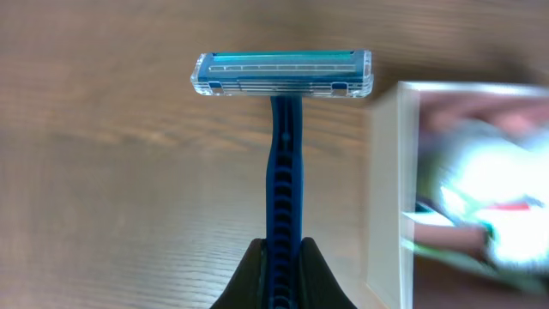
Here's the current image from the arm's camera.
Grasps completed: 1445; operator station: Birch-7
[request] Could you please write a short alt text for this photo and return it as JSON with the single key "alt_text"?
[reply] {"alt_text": "A black gripper holding a blue disposable razor above a brown wooden surface, with a blurry white box to the right."}
[request] How far is the disposable razor at (282, 129) from where the picture was taken?
[reply] 8.1cm
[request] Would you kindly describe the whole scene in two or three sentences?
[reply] A blue disposable razor is held upright in the photo by a black gripper at the bottom edge. Behind it is a blurry brown wooden surface. On the right is part of a white open box with out-of-focus white and green items inside.
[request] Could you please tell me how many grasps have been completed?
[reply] 1445 grasps
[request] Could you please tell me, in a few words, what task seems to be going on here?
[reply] Picking up or moving a razor
